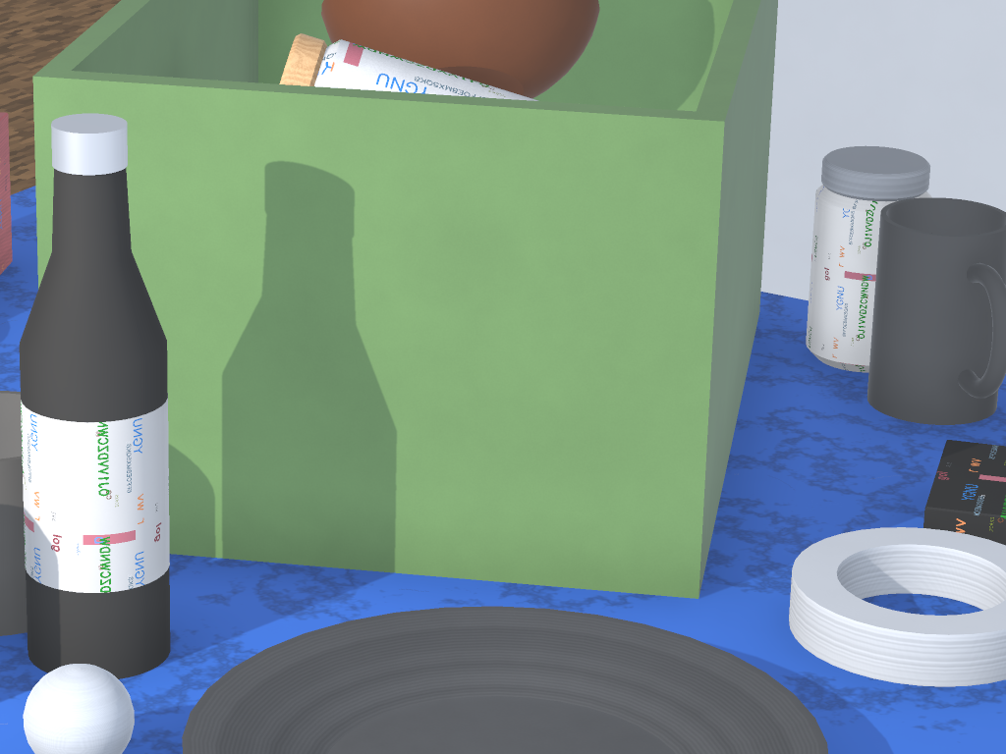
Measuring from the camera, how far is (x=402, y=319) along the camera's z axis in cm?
135.0

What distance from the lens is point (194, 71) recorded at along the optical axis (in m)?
1.575

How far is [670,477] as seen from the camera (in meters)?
1.357

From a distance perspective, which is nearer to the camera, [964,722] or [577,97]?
[964,722]

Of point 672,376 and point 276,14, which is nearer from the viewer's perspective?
point 672,376

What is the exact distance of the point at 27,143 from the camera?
4.871 metres

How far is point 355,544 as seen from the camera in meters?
1.390

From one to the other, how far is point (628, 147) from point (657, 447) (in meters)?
0.136

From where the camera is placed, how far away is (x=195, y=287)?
1359 millimetres

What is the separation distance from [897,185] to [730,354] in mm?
193

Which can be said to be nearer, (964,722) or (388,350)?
(964,722)

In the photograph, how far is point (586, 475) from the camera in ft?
4.470

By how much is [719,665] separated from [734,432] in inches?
12.43

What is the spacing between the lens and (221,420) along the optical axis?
1379 millimetres

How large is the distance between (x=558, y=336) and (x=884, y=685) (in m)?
0.206

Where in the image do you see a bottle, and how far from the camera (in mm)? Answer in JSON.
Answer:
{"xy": [94, 425], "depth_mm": 1241}

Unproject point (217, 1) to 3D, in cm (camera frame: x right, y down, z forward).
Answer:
(-14.9, -19.7, 161.6)

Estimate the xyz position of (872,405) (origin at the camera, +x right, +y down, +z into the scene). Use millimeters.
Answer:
(193, 15, 1609)
